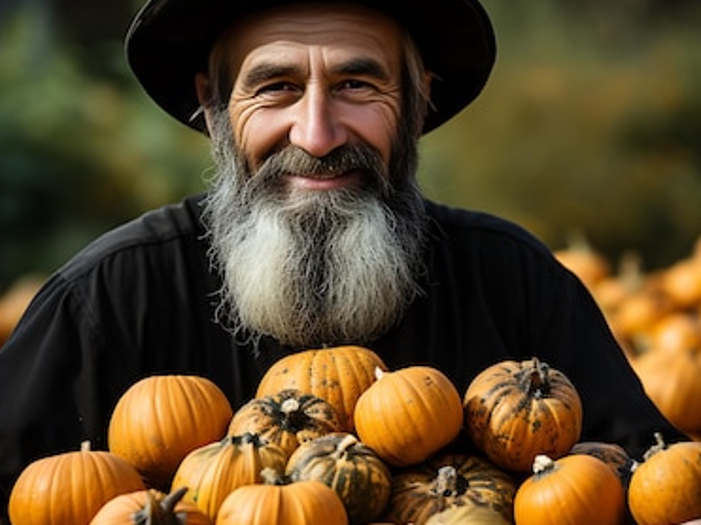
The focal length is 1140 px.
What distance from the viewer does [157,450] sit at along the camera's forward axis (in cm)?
256

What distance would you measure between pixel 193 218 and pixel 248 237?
0.37 m

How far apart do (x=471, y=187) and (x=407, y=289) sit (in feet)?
26.9

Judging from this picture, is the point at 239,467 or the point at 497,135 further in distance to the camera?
the point at 497,135

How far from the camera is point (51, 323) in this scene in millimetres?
3206

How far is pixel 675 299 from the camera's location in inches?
254

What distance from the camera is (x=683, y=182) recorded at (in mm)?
11970

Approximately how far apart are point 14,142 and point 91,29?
421 cm

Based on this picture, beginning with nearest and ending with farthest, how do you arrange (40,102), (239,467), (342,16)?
(239,467) → (342,16) → (40,102)

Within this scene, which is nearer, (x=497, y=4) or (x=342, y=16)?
(x=342, y=16)

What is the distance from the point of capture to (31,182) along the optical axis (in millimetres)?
9557

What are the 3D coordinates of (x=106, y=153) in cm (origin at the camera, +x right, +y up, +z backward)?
(-217, 97, -1020)

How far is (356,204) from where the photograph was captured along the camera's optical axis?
331cm

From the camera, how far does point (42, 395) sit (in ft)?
10.1

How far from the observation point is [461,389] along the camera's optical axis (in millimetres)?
3373

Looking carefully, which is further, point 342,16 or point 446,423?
point 342,16

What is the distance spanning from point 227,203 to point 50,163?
22.4 feet

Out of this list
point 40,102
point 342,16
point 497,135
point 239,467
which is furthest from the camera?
point 497,135

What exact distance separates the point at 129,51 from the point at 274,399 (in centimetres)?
145

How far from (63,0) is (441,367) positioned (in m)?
11.6

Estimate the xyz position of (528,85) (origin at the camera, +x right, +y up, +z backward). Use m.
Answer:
(1.91, 1.90, -12.43)

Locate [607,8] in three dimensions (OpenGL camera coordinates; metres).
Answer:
(2.98, 2.95, -13.45)

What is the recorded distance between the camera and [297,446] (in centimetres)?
246
